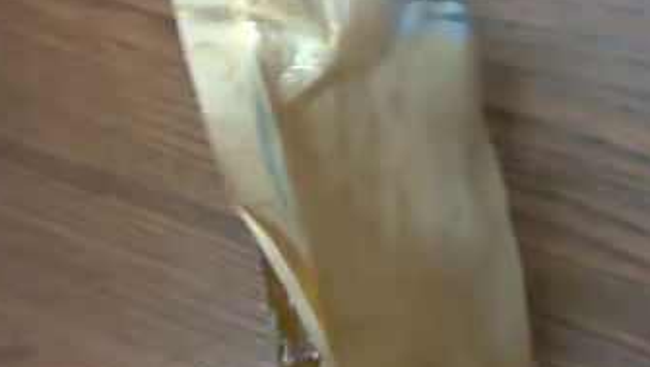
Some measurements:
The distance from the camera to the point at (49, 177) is 27.1 cm.
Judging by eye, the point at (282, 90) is 23.1 cm from the camera.
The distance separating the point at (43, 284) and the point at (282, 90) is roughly 14.2 cm.
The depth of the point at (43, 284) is 27.9 cm.
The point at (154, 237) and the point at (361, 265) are 8.8 cm apart.
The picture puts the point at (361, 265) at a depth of 23.3 cm.
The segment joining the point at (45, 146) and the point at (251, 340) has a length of 12.0 cm.
